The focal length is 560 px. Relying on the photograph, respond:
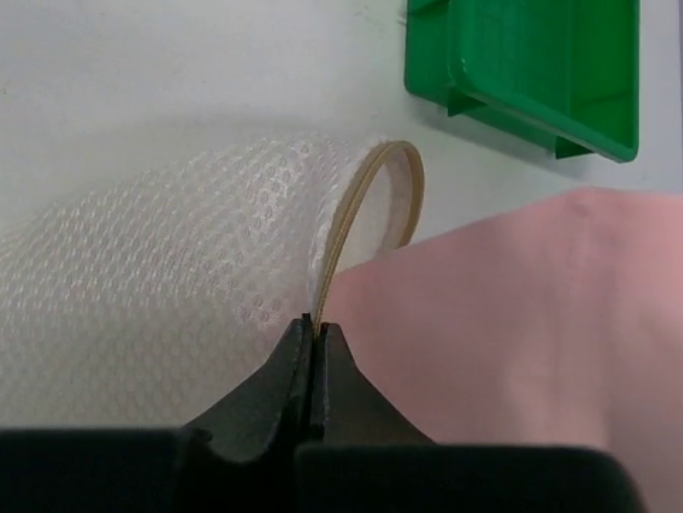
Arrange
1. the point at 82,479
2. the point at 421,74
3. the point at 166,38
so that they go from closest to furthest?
the point at 82,479
the point at 166,38
the point at 421,74

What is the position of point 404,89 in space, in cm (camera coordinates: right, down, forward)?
(4.4, -11.5, 38.5)

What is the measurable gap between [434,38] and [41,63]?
23.1cm

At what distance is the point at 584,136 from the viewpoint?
16.50 inches

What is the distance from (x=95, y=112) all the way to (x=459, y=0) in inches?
8.59

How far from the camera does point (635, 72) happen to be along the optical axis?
1.586 feet

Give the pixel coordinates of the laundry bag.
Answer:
[132, 278]

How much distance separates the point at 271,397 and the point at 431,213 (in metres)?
0.321

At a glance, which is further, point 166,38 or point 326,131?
point 326,131

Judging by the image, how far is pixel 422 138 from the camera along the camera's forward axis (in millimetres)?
395

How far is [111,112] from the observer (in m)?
0.259

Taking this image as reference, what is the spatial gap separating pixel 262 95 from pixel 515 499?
0.305m

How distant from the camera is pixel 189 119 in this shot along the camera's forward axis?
28.4 centimetres

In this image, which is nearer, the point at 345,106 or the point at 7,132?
the point at 7,132

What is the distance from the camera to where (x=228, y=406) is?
0.289 feet

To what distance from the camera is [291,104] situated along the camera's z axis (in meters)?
0.324

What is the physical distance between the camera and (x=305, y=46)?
1.090ft

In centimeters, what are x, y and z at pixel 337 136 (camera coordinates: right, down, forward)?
(-0.2, -7.4, 34.6)
